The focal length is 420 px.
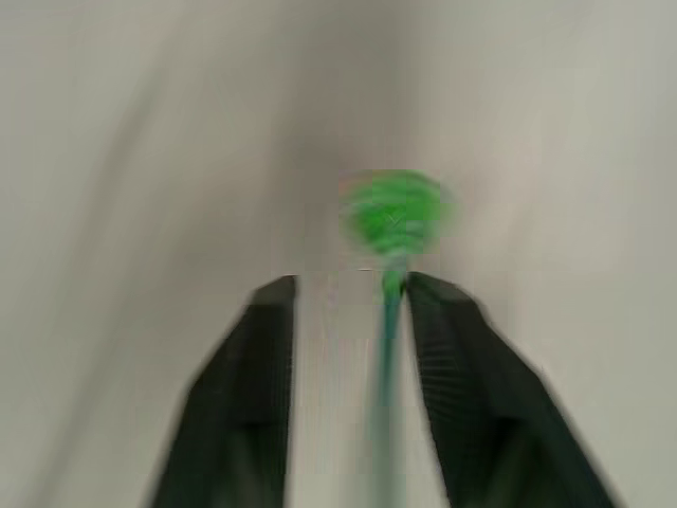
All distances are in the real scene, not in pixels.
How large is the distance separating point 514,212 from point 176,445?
0.357ft

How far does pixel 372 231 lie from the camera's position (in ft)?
0.34

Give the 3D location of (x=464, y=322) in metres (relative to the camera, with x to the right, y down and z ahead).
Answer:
(0.023, 0.012, 0.073)

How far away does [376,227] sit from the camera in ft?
0.34

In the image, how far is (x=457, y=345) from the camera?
2.71 inches

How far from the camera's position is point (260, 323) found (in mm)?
74

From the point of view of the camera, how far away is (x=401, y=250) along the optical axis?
101mm

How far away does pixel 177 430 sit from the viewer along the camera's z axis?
2.48 inches

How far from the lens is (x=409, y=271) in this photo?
10.7 cm

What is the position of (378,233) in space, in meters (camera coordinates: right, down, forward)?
(0.011, -0.005, 0.102)

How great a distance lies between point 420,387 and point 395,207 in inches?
1.64

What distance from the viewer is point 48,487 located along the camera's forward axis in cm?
11.1

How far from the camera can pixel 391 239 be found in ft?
0.33

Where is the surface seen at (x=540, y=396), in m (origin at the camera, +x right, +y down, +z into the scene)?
(0.032, 0.022, 0.064)
